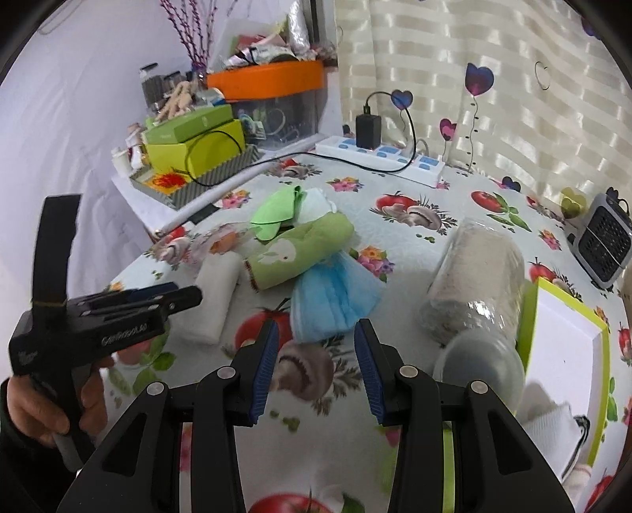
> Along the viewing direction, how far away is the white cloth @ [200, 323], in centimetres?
roughly 20.4 centimetres
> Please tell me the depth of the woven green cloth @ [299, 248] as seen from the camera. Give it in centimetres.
roughly 22.2 centimetres
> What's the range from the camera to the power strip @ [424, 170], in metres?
roughly 0.363 metres
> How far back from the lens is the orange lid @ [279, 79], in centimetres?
roughly 38.4 centimetres
